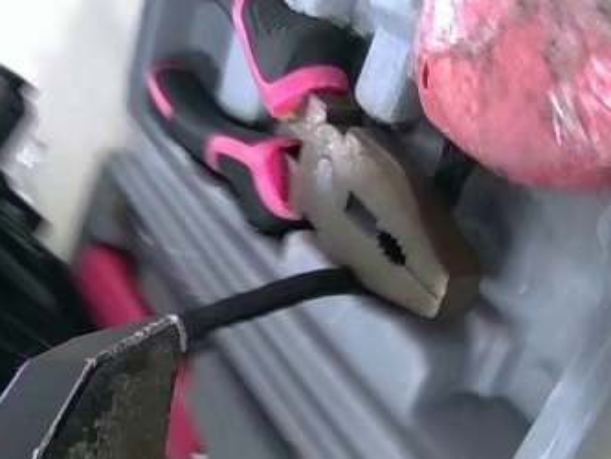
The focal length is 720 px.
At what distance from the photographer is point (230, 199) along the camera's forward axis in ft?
0.63

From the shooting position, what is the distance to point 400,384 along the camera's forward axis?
13.3 centimetres

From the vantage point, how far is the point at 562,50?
0.304 ft

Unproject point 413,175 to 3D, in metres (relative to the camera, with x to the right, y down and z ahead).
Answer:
(0.020, -0.010, 0.134)

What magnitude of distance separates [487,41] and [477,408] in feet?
0.20

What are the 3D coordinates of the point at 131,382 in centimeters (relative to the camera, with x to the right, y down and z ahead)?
(-1.9, 1.7, 8.1)

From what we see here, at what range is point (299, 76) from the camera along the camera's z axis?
153 mm

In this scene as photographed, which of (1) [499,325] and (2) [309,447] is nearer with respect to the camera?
(1) [499,325]

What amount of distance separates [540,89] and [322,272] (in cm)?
6.3

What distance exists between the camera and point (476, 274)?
12.2cm

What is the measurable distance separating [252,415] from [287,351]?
0.081ft

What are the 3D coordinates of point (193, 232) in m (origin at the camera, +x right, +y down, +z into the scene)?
(-0.032, 0.001, 0.207)

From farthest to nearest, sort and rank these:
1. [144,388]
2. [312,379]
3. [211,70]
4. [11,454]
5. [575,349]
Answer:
1. [211,70]
2. [312,379]
3. [575,349]
4. [144,388]
5. [11,454]

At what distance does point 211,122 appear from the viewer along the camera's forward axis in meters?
0.20

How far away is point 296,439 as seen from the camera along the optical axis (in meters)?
0.16

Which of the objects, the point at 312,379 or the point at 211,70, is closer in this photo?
the point at 312,379

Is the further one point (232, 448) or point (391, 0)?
point (232, 448)

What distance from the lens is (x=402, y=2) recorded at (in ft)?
0.43

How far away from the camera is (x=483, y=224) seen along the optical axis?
128mm

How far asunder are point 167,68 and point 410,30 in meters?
0.11

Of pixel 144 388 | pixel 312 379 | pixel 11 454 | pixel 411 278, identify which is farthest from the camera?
pixel 312 379

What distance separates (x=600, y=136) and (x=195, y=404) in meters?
0.14
